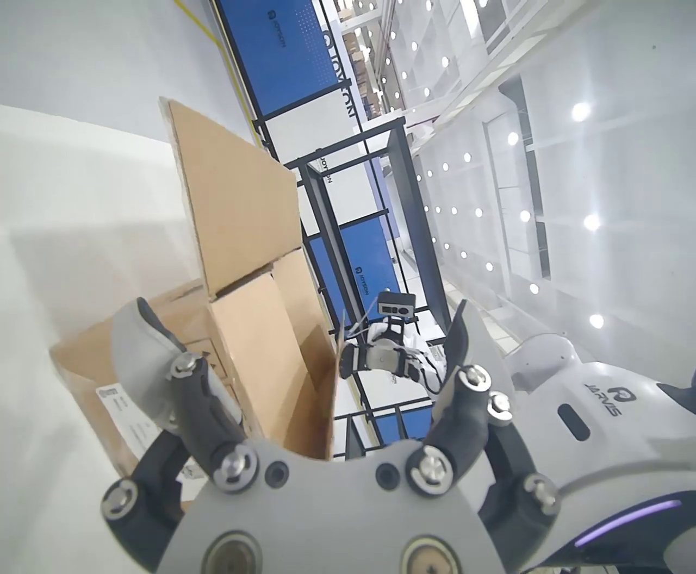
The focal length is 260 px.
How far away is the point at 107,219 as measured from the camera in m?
0.28

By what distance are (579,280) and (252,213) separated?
6020mm

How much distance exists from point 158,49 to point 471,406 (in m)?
2.28

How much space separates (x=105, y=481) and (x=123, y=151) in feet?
1.23

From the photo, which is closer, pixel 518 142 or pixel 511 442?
pixel 511 442

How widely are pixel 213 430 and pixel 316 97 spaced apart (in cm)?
336.0

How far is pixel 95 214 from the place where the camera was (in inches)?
10.51

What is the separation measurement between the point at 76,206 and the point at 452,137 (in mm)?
7302

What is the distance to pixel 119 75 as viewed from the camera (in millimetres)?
1101

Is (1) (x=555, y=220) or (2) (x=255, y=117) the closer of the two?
(2) (x=255, y=117)

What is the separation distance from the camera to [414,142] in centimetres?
615.1

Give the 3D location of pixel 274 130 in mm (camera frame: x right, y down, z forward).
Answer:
(-637, -1774, 2814)

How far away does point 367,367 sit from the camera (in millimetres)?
458

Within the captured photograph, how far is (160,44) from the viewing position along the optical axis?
1452 mm

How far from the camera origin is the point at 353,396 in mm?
3361

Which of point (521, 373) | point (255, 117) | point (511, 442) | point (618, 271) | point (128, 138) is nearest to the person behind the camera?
point (511, 442)

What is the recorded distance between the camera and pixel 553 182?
432.7 centimetres

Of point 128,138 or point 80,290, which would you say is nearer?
point 80,290

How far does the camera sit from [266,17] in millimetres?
2433

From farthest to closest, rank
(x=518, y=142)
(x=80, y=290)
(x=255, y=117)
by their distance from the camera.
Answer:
1. (x=518, y=142)
2. (x=255, y=117)
3. (x=80, y=290)

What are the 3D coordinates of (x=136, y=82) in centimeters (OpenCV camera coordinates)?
(-97.9, -104.5, 120.2)

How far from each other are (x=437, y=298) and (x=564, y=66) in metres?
5.42

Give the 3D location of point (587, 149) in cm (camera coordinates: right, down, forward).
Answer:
(394.4, -220.4, 371.1)
